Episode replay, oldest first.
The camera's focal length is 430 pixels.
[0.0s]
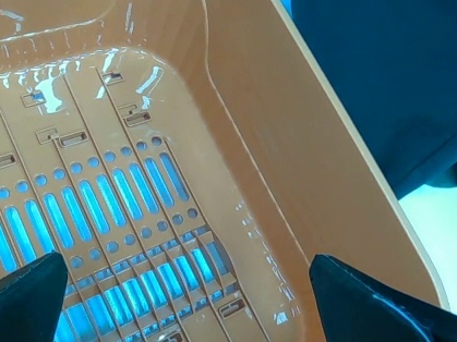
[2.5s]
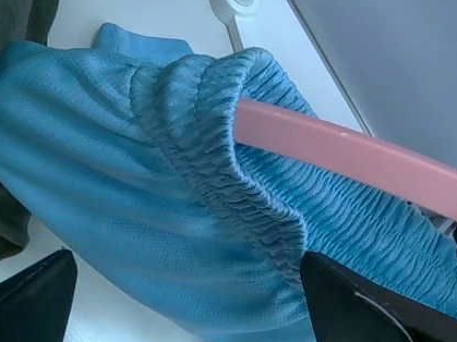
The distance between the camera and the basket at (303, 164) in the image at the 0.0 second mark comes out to 12.7 inches.
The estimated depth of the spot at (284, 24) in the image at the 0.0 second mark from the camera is 11.8 inches.
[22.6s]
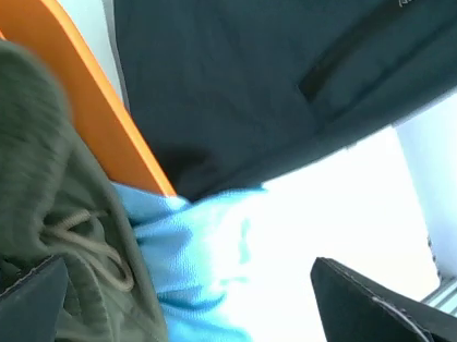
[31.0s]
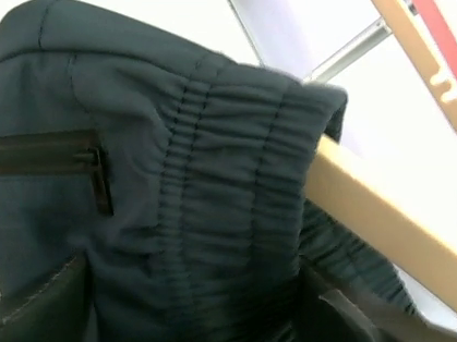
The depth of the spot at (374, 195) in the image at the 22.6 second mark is 27.8 inches.
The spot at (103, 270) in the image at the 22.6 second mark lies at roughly 8.7 inches from the camera.
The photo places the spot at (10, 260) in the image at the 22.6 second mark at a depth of 7.5 inches.
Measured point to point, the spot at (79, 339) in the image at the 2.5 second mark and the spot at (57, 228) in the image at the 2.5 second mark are 7.8 inches apart.
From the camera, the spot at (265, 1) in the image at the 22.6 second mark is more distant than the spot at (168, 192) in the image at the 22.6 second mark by 1.8 inches.
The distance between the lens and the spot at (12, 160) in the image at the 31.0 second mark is 5.6 inches.
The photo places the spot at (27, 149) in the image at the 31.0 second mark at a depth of 5.4 inches.
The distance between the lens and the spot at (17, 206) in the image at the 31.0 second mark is 5.7 inches.
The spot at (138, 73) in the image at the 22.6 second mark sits 16.3 inches from the camera.
